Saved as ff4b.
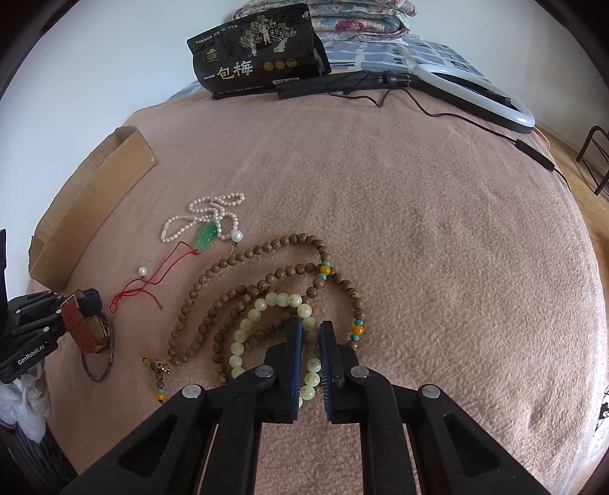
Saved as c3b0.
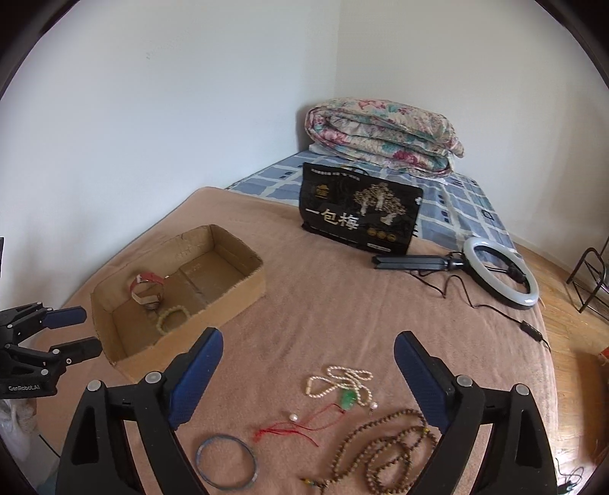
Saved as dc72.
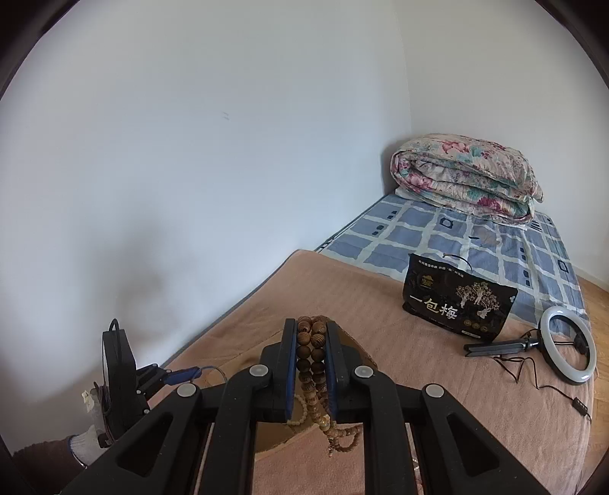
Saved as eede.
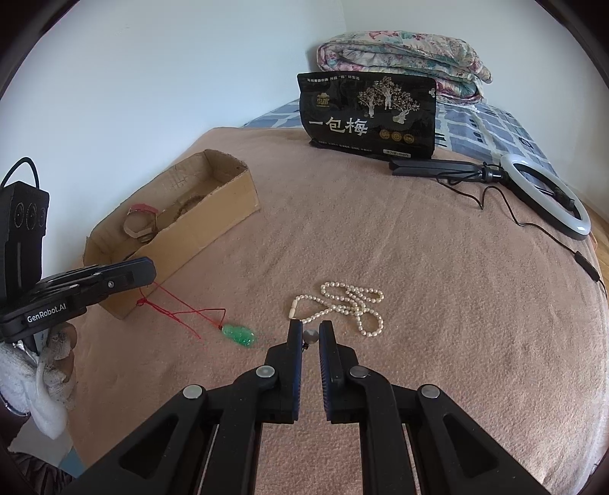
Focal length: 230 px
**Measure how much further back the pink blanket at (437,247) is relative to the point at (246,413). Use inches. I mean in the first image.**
The front-to-back separation from the point at (246,413) back to the pink blanket at (437,247) is 3.4 inches.

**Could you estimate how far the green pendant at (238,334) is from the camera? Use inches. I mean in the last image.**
The green pendant at (238,334) lies at roughly 7.8 inches from the camera.

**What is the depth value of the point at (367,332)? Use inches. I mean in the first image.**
The depth at the point at (367,332) is 5.0 inches.

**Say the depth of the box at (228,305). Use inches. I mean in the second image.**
The camera is separated from the box at (228,305) by 11.7 inches.

